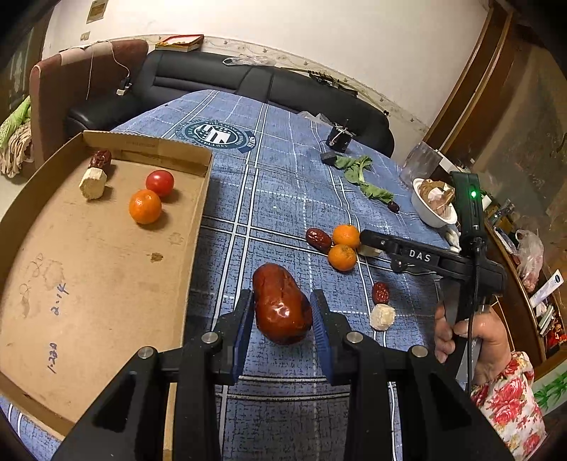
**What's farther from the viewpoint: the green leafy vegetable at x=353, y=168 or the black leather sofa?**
the black leather sofa

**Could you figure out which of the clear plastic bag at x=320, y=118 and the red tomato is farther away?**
the clear plastic bag

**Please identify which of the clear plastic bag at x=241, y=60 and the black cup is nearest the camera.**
the black cup

